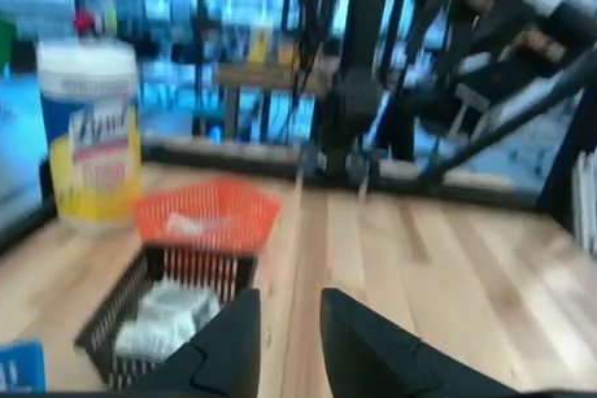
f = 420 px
**By how much, and which way, is the orange basket located at [230, 228] off to the side of the gripper?**
Left: 39mm.

**Give the lateral move that would center the gripper on the black basket located at [221, 271].**
Left: 44mm.

**How much approach distance remains between the fingertips and the black basket located at [221, 271]?**
Approximately 288mm.

